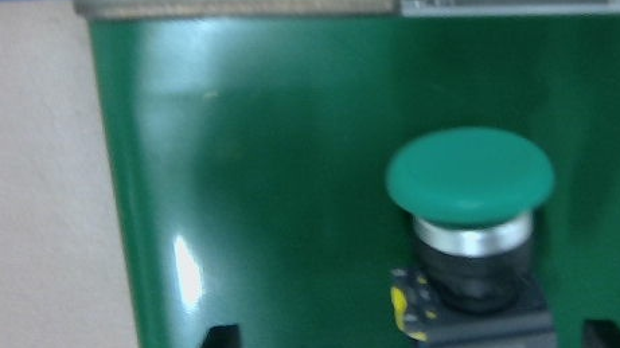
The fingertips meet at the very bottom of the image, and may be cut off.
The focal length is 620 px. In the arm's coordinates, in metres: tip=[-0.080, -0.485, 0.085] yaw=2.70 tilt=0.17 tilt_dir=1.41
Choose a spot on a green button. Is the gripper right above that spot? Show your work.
Green button: at (460, 178)
Where the gripper would land: (406, 338)
Error right in the picture ≈ 0.014 m
Error up in the picture ≈ 0.043 m
Picture right, in the arm's axes = (cos(yaw), sin(yaw)) = (cos(2.70), sin(2.70)) = (-0.904, 0.427)
Picture up, in the arm's axes = (-sin(yaw), cos(yaw)) = (-0.427, -0.904)
Move = error right × picture right + error up × picture up = 0.014 × (-0.904, 0.427) + 0.043 × (-0.427, -0.904) = (-0.031, -0.033) m
Goal = tip + move = (-0.080, -0.485) + (-0.031, -0.033) = (-0.111, -0.518) m
Length of the move = √((-0.031)² + (-0.033)²) = 0.045 m
Lined up (within 0.02 m)? 0.045 ≥ 0.02, so no
